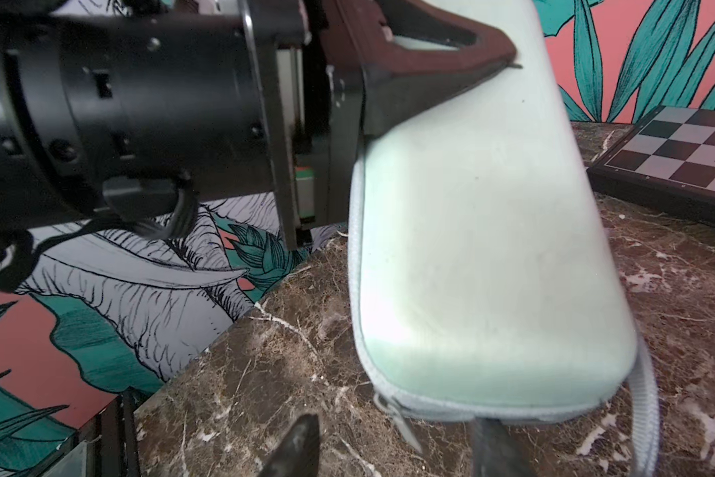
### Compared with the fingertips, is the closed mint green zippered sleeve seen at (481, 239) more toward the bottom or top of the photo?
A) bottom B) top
B) top

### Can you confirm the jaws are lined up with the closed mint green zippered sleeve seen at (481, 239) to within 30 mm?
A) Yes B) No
B) No

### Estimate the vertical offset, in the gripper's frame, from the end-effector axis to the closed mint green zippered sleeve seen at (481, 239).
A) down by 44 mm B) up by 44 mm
B) up by 44 mm

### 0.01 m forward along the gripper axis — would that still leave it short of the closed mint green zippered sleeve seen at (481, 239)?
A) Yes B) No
A) Yes

